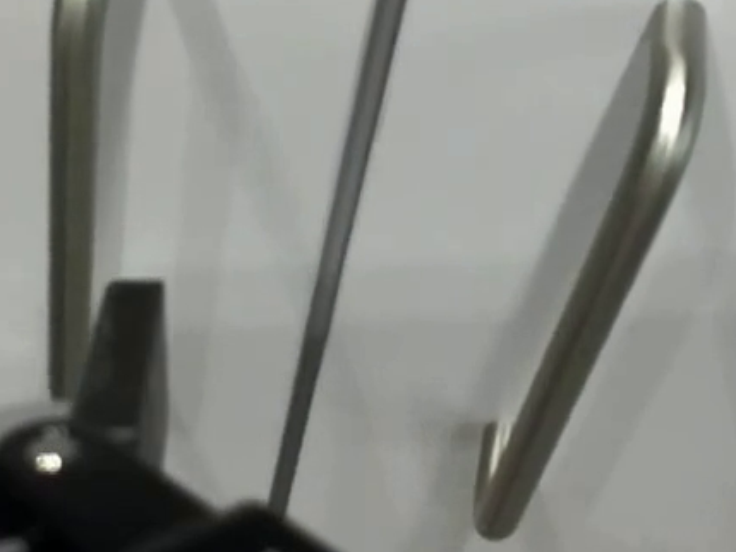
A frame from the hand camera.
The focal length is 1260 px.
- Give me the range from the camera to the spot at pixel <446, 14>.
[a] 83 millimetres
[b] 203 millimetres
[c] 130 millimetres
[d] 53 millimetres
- b
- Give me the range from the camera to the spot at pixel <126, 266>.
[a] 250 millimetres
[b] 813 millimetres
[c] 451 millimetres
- a
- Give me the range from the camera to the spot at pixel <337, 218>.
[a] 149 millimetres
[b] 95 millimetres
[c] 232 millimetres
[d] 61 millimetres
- c
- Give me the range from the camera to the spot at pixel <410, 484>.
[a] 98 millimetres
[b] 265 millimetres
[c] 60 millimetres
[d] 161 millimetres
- b
